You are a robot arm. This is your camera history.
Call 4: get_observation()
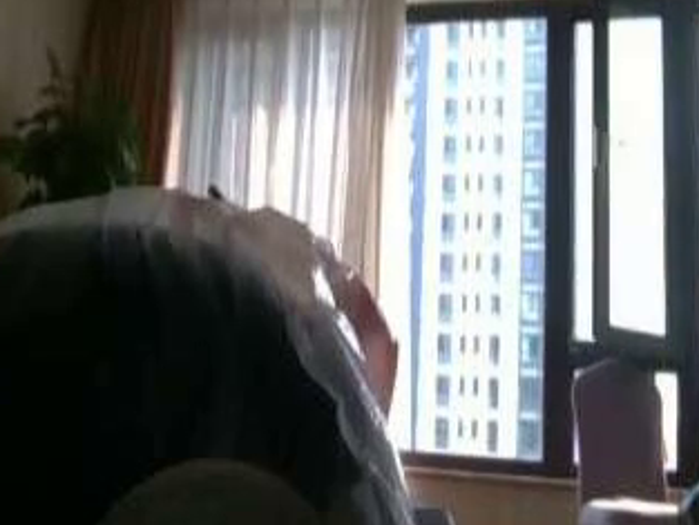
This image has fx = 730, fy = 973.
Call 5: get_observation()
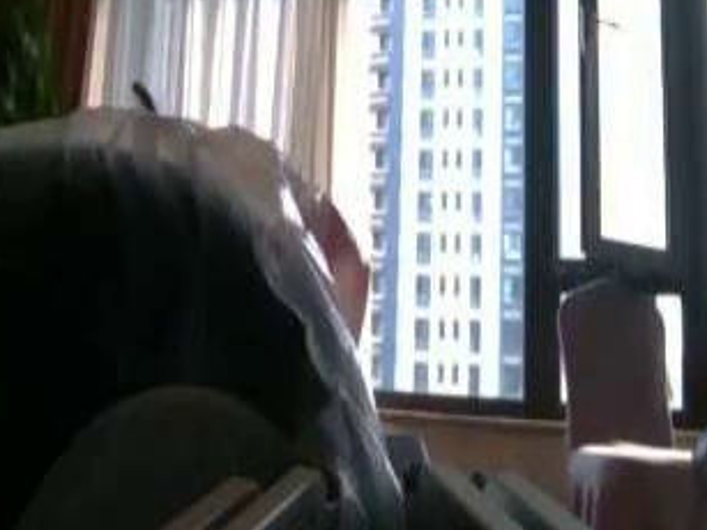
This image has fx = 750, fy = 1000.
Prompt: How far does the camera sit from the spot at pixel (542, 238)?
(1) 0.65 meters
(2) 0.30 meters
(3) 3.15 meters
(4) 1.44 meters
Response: 3

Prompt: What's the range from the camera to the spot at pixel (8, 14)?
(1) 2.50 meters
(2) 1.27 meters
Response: 1

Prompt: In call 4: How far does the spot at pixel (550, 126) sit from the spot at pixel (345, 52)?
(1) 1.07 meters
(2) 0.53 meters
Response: 1

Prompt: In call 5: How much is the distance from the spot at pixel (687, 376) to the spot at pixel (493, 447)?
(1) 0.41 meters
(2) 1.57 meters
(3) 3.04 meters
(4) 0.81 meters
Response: 4

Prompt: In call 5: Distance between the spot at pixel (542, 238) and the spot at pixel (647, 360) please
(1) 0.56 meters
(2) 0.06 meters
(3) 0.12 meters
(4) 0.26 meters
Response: 1

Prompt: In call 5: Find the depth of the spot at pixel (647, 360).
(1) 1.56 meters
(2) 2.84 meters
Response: 2

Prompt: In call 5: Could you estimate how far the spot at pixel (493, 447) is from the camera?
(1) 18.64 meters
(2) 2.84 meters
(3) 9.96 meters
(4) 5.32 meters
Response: 2

